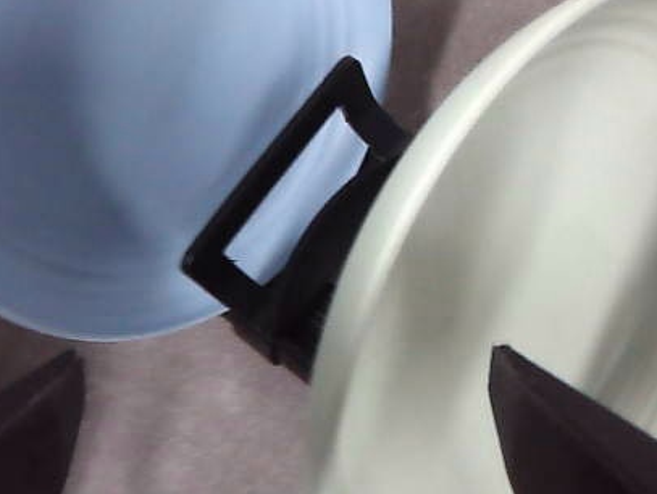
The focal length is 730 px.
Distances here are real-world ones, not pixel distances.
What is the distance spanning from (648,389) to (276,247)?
0.150 meters

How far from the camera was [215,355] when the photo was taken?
33.2 cm

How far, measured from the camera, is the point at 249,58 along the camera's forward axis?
0.969 feet

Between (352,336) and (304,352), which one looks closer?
(352,336)

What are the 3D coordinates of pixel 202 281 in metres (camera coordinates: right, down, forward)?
(-0.048, 0.013, 0.279)

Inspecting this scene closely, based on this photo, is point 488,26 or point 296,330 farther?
point 488,26

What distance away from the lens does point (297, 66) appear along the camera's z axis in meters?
0.303

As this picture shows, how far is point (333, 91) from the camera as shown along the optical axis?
0.279 meters

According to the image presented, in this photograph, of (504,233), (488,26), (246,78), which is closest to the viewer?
(504,233)

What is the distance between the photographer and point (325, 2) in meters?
0.298

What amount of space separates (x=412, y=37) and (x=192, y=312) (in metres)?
0.178

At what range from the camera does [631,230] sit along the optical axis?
226mm

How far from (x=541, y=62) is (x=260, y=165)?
13.2 centimetres

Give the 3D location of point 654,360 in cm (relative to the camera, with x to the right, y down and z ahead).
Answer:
(10.7, 3.7, 25.1)

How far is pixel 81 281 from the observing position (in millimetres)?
272

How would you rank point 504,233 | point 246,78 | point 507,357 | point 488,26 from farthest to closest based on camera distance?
point 488,26 > point 246,78 > point 504,233 > point 507,357

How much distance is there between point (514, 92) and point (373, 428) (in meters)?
0.084

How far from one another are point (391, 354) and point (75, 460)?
8.36 inches

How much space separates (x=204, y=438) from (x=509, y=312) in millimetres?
166

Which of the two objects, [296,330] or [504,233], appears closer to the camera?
[504,233]

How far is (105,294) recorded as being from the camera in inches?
11.02

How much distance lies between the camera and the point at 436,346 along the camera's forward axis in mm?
189

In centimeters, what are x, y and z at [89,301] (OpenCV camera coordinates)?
(-9.0, 2.0, 27.4)
